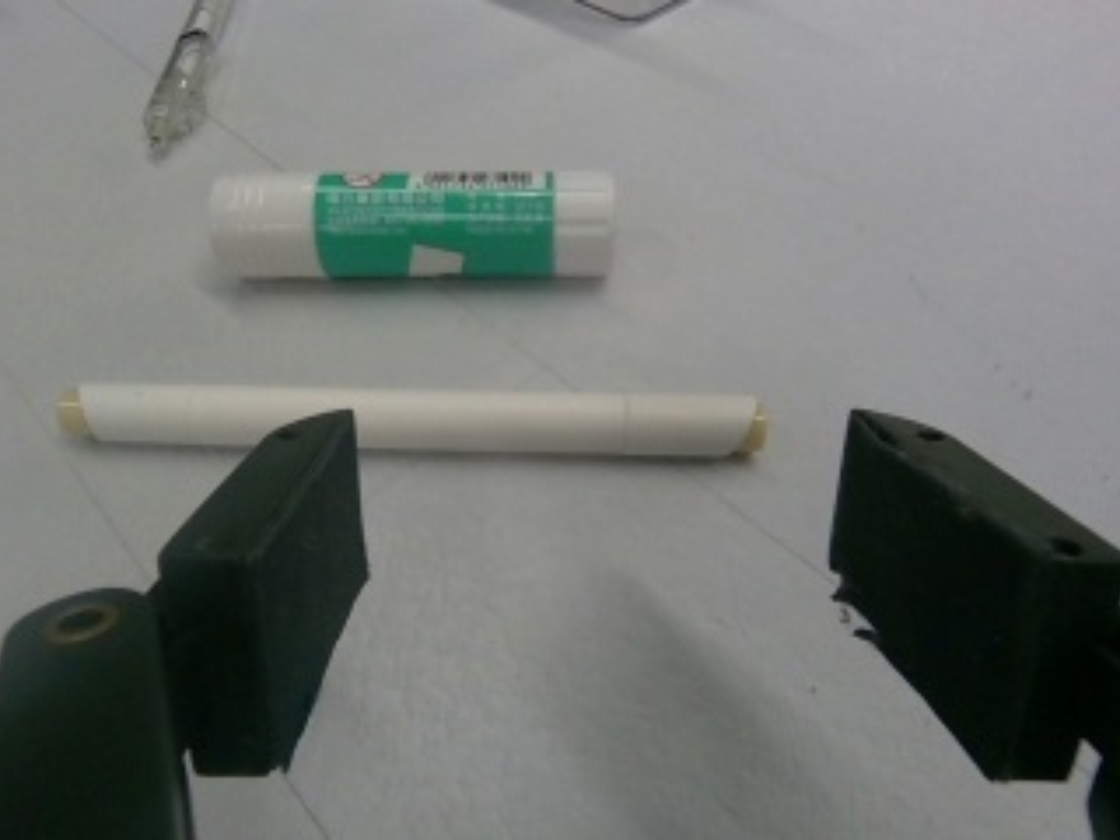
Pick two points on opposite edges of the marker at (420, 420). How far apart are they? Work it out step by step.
Real size: about 14.9 cm
Opposite edges: (57, 414), (764, 427)
Size in the image = sqrt((764 - 57)^2 + (427 - 414)^2) = 707 px
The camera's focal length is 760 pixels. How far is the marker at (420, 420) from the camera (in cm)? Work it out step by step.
Depth = focal length * real size / size in the image = 760 * 14.9 / 707 = 16.0 cm
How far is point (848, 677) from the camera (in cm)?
13.4
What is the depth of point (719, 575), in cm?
14.6
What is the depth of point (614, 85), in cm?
25.6
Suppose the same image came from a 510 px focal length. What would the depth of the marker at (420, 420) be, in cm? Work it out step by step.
Depth = focal length * real size / size in the image = 510 * 14.9 / 707 = 10.7 cm
